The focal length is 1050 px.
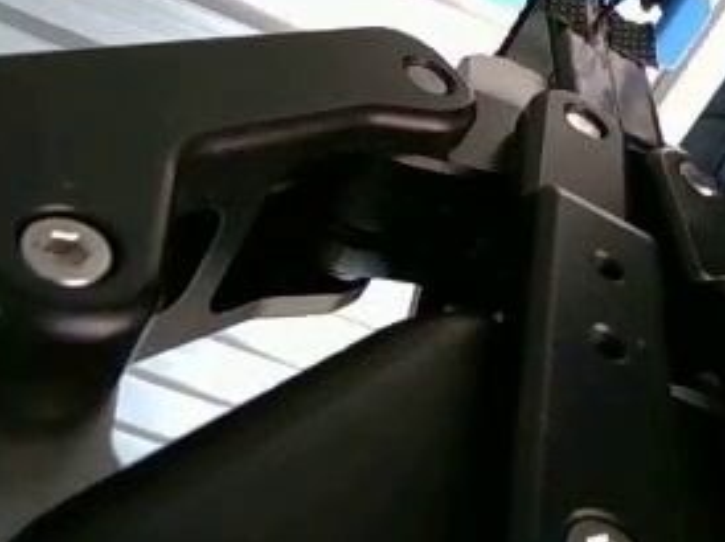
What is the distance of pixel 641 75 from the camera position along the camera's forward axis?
149mm

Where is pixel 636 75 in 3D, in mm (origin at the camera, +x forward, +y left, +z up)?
(148, -40, 28)

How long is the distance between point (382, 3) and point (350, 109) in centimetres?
27.2

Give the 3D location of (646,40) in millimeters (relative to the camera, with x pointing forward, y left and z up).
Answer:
(160, -45, 36)

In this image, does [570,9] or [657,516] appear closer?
[657,516]

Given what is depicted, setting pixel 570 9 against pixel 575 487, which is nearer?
pixel 575 487

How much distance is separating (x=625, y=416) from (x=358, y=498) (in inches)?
0.81

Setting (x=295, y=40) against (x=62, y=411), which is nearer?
(x=62, y=411)

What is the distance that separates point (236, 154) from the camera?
0.093 m

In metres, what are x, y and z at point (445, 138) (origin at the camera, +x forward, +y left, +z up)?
(0.109, -0.009, 0.014)

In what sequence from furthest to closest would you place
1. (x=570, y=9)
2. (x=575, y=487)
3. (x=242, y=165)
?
1. (x=570, y=9)
2. (x=242, y=165)
3. (x=575, y=487)

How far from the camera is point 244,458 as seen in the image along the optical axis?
2.83 inches

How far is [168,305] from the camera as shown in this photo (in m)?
0.098

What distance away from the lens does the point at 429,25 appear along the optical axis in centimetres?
36.5

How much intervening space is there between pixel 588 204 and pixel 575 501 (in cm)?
3.8

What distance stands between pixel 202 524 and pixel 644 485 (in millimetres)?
29

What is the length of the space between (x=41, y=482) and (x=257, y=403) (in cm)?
1.5

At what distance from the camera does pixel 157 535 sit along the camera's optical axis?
65 millimetres

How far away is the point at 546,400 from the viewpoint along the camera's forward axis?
7.5cm

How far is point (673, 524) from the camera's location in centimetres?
7.0

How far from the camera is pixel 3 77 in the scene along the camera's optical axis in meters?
0.086

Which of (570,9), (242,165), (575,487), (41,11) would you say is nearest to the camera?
(575,487)

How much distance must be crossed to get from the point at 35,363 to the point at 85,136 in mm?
20
